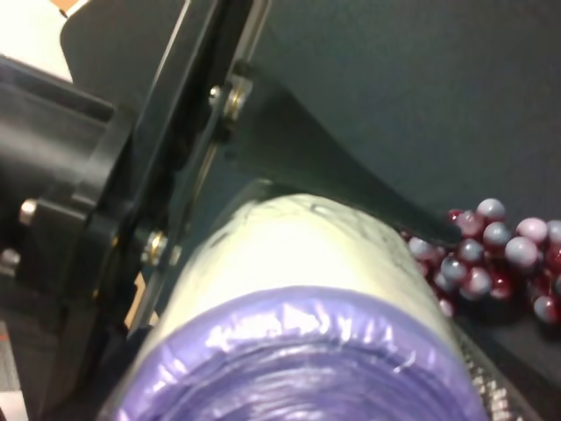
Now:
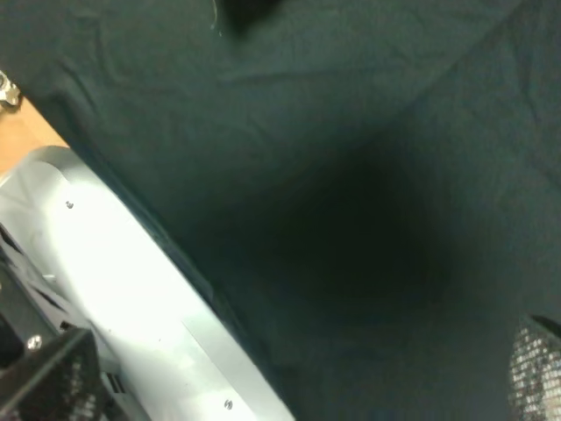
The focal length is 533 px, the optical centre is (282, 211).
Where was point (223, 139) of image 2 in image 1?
out of view
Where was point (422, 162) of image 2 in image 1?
out of view
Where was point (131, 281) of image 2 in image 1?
out of view
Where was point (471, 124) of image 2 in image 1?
out of view
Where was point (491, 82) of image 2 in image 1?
out of view
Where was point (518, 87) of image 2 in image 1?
out of view
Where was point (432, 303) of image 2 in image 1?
out of view
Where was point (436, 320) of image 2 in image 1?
out of view
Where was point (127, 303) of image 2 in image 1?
out of view
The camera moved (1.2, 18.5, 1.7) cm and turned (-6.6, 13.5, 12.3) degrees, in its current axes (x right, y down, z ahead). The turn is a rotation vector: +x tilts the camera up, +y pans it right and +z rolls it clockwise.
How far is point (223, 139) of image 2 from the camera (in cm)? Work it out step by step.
Same point in image 1: out of view, so can't triangulate
Estimated depth ≈ 40.7 cm
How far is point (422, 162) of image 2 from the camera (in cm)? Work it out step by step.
Same point in image 1: out of view, so can't triangulate
Estimated depth ≈ 38.0 cm
